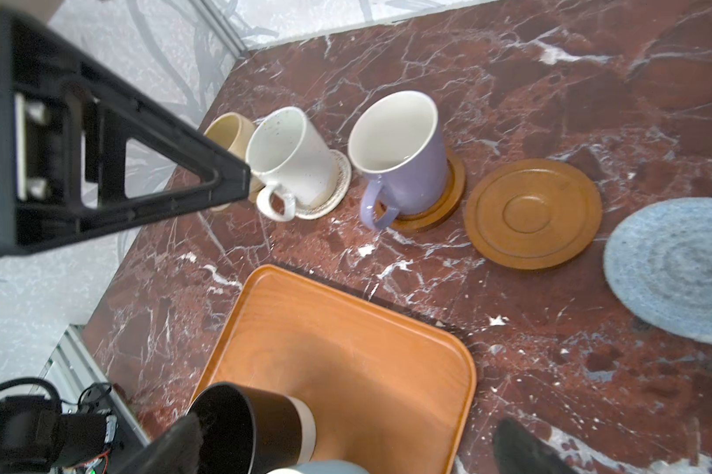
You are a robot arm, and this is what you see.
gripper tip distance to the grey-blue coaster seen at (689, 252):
29 cm
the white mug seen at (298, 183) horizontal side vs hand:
left
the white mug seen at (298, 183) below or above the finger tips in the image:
above
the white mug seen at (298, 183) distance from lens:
35 cm
